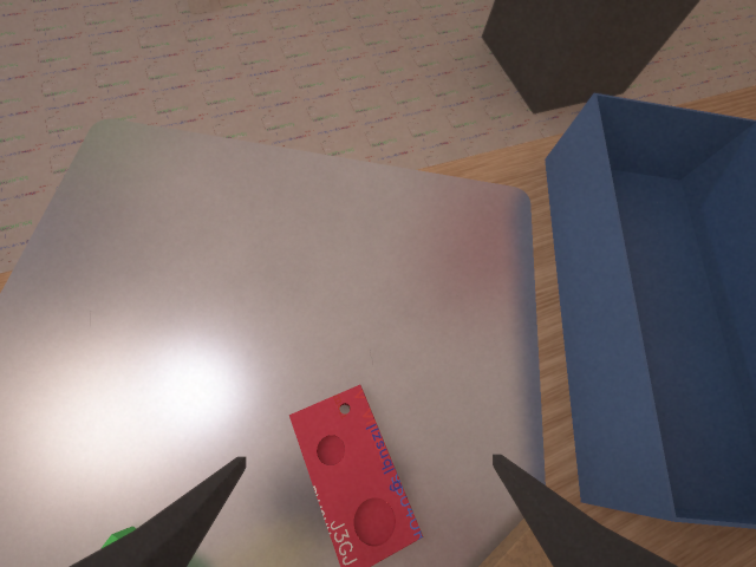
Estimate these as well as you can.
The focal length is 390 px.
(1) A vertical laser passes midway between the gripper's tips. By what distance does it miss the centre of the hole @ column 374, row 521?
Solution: 3 centimetres
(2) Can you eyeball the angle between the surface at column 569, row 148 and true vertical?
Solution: 0°
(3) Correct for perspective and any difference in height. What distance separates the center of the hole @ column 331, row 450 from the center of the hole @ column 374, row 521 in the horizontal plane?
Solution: 4 centimetres
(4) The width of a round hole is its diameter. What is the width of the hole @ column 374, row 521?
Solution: 2 centimetres
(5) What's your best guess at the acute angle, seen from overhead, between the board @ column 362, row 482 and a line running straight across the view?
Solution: 66°
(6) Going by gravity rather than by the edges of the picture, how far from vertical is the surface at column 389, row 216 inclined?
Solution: 90°
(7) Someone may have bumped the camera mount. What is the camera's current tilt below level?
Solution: 66°
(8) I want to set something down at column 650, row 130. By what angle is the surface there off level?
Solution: 90°
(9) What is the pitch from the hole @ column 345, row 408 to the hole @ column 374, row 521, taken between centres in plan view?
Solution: 6 centimetres
